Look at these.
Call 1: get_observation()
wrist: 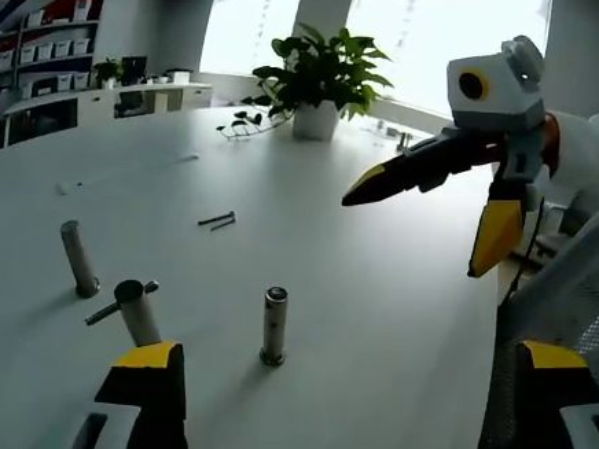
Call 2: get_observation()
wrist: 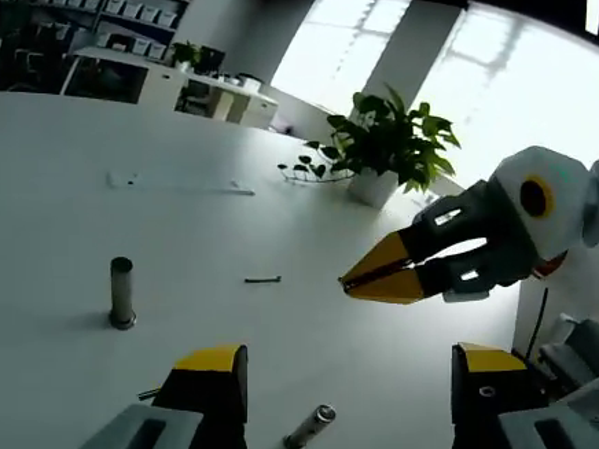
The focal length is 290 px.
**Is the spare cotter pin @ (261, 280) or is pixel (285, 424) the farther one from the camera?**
spare cotter pin @ (261, 280)

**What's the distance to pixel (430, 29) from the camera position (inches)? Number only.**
86.8

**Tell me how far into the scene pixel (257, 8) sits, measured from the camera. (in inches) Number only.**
177.5

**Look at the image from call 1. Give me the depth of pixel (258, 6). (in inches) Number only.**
112.2

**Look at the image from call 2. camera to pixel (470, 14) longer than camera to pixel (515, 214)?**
yep

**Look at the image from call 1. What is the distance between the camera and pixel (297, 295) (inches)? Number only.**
10.1

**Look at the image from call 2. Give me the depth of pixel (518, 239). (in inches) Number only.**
6.3

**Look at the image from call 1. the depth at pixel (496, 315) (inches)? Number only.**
10.2

